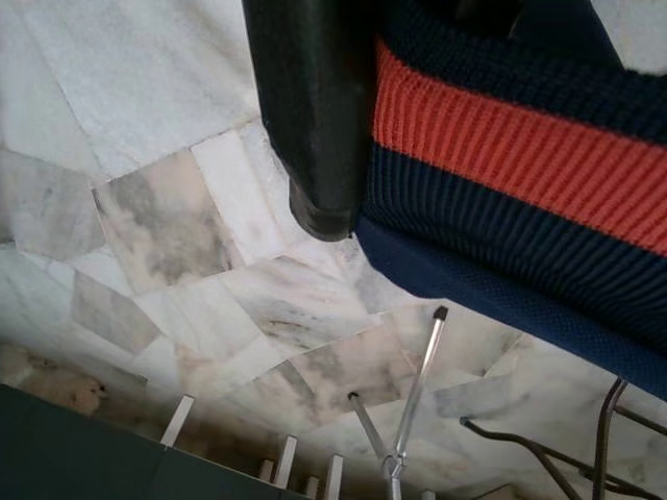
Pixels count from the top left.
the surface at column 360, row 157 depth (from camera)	6.6 centimeters.
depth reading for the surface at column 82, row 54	72.0 centimeters.
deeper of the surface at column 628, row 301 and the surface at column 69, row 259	The surface at column 69, row 259.
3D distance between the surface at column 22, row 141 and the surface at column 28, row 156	3.4 centimeters.
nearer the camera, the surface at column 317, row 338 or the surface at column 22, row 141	The surface at column 22, row 141.
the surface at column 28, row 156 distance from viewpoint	87.0 centimeters.
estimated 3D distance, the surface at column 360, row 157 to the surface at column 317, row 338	105.4 centimeters.
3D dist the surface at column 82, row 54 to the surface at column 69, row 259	53.7 centimeters.
